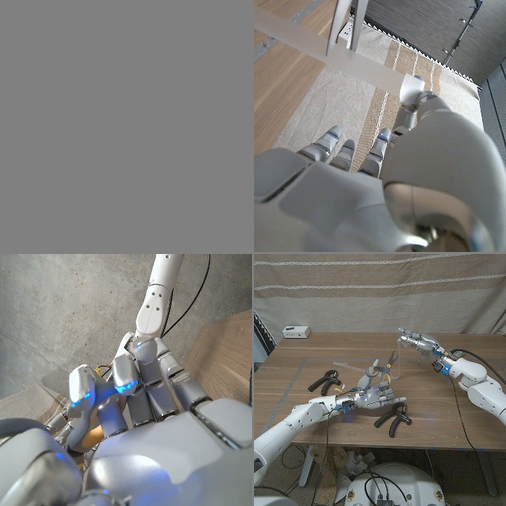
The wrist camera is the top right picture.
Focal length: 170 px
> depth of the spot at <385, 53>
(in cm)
About 90.2 cm.
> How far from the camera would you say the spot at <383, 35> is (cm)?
It's about 98.4 cm away.
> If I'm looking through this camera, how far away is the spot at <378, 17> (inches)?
Close to 74.2 in.
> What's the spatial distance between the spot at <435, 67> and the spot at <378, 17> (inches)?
Best guess: 48.0 in.
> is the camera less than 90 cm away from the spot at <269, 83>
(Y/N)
Y
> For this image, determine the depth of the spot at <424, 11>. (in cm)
I'd estimate 179.6 cm.
